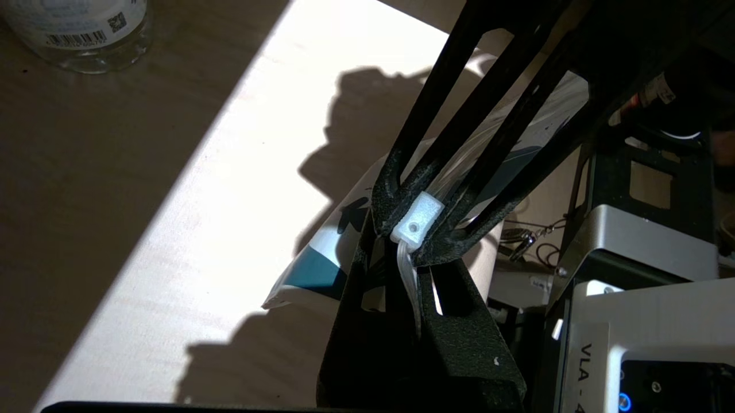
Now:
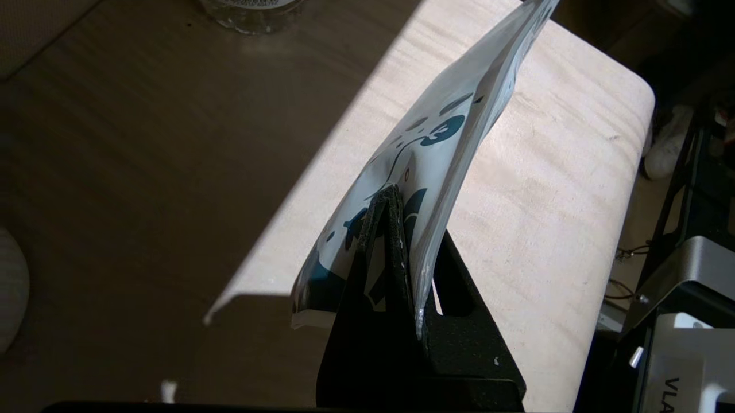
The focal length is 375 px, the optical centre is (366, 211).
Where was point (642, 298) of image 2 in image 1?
[561, 271]
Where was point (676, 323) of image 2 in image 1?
[589, 291]
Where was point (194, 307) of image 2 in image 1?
[45, 361]
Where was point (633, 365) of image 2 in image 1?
[555, 337]
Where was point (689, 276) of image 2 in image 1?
[597, 244]
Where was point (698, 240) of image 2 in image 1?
[602, 208]
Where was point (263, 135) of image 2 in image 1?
[115, 174]
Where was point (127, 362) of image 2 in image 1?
out of view
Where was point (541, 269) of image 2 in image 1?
hidden
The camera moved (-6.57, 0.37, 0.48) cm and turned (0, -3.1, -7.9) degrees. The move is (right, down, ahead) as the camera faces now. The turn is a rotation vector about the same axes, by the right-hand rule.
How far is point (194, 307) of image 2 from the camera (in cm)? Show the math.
In image 1: (45, 361)
Lens distortion: small
Corrected for the turn = (45, 361) rotated by (0, 3.1, 7.9) degrees = (62, 312)
Parallax in x = 62 - 194 = -132 px
Pixels from centre = 62 - 366 = -304 px
Depth = (focal length * move right - pixels from centre * move ahead) / parallax = (375 * (-6.57) - (-304) * 0.48) / (-132) = (-2463.75 - (-145.92)) / (-132) = -2317.83 / (-132) = 17.6 cm
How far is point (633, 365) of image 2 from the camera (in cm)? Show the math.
In image 1: (555, 337)
Lens distortion: small
Corrected for the turn = (555, 337) rotated by (0, 3.1, 7.9) degrees = (561, 367)
Parallax in x = 561 - 633 = -72 px
Pixels from centre = 561 - 366 = 195 px
Depth = (focal length * move right - pixels from centre * move ahead) / parallax = (375 * (-6.57) - 195 * 0.48) / (-72) = (-2463.75 - 93.6) / (-72) = -2557.35 / (-72) = 35.5 cm
